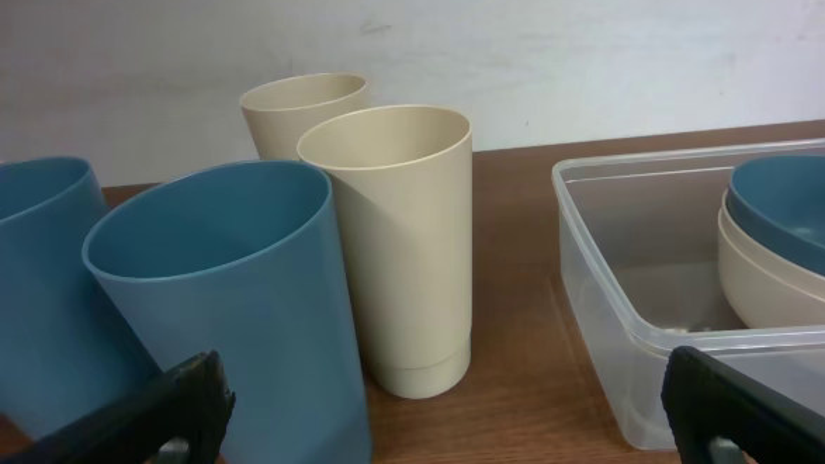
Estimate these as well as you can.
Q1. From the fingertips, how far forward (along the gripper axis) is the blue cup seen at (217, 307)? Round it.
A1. 0.05 m from the fingertips.

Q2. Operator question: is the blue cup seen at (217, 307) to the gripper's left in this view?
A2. yes

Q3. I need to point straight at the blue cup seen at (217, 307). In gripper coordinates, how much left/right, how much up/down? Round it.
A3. It's 0.08 m left and 0.02 m down.

